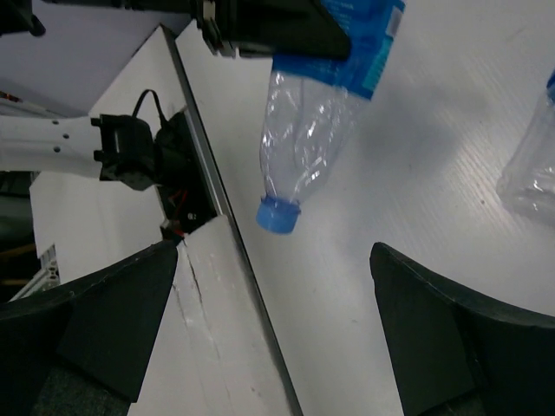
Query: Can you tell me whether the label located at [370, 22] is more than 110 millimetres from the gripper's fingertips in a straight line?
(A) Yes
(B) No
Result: (A)
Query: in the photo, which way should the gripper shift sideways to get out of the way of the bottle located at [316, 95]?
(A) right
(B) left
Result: (B)
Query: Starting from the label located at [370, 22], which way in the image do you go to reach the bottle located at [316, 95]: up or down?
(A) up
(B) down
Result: (B)
